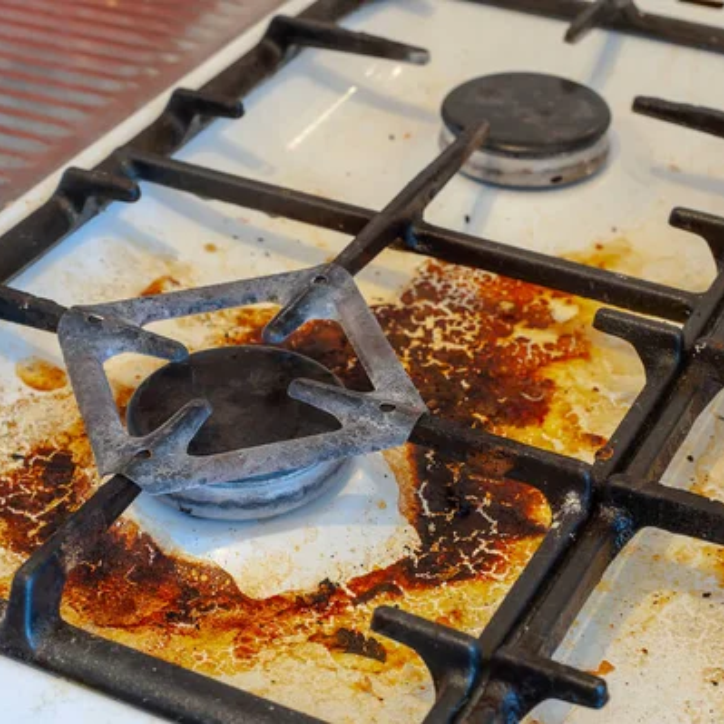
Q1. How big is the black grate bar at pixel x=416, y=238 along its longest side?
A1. 22.5 centimeters or so.

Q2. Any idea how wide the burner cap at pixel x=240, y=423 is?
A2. Just about 6.9 centimeters.

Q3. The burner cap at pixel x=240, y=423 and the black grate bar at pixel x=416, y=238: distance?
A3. Roughly 12.5 centimeters in a straight line.

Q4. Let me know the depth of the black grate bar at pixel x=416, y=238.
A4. I'd say 78.5 centimeters.

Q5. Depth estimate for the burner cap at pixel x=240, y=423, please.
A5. Maybe 70.0 centimeters.

